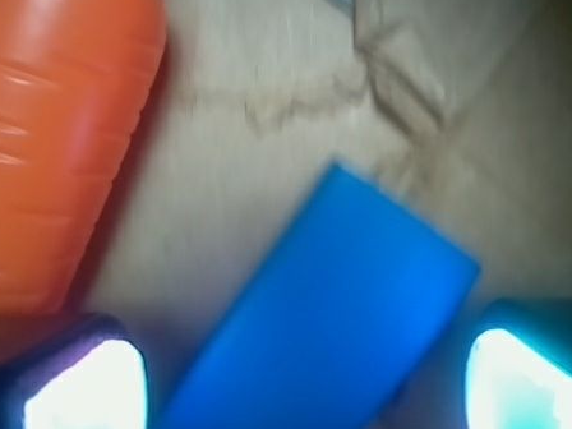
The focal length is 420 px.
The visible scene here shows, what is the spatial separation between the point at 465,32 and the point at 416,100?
1.7 cm

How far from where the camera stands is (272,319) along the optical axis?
6.6cm

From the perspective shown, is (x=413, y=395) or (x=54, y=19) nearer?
(x=54, y=19)

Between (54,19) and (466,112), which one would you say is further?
(466,112)

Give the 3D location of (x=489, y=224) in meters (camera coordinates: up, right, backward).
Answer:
(-0.002, 0.041, -0.084)

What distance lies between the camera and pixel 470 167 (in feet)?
0.273

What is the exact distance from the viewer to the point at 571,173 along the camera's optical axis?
85 mm

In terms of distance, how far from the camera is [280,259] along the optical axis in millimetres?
65

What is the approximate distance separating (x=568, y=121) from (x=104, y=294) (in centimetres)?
10.0

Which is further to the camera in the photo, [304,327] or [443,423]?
[443,423]

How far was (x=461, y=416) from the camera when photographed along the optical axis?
8.6 centimetres

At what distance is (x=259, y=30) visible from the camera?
79 millimetres

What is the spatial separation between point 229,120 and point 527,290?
7.0 cm

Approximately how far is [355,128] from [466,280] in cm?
3.4

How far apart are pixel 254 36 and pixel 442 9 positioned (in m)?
0.038

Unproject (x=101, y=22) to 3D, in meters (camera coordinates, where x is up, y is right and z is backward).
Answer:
(0.026, -0.025, -0.055)

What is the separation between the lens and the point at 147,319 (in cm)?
8.0

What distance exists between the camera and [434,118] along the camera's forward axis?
8.2cm

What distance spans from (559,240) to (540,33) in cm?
4.3

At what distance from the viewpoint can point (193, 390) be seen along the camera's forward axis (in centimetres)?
6.7

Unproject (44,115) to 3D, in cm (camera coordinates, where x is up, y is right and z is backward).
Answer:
(1.3, -3.3, -5.6)
